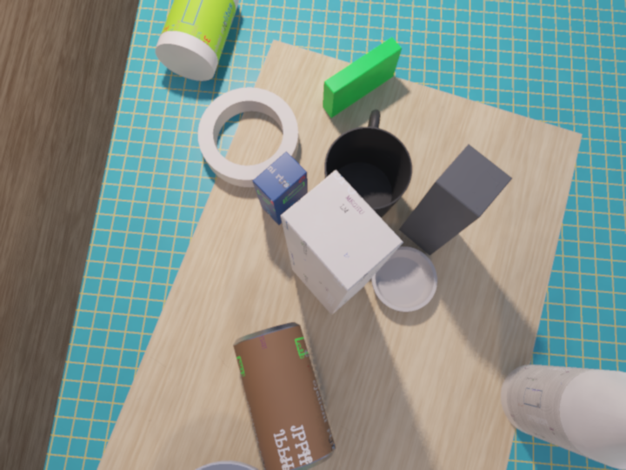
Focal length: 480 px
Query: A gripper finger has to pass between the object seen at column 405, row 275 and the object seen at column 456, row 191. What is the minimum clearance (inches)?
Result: 0.3 inches.
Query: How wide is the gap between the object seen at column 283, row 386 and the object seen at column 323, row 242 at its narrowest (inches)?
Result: 1.2 inches.
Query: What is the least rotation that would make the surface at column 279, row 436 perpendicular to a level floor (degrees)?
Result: 72 degrees.
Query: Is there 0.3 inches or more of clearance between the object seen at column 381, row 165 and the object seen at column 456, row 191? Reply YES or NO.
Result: YES.
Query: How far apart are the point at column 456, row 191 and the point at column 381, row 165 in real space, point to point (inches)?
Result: 6.3 inches.
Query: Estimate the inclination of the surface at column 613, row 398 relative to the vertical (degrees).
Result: 28 degrees.
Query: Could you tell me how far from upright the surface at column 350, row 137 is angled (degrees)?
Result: 3 degrees.
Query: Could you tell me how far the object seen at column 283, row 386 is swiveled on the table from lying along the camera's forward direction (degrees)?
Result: 19 degrees.
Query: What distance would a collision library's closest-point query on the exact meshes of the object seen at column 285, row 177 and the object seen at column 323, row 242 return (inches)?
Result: 1.8 inches.
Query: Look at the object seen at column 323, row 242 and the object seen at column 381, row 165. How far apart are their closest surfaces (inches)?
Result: 1.0 inches.
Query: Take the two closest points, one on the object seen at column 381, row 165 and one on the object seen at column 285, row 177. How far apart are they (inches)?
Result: 0.6 inches.
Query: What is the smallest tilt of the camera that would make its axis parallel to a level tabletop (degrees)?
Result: 77 degrees.
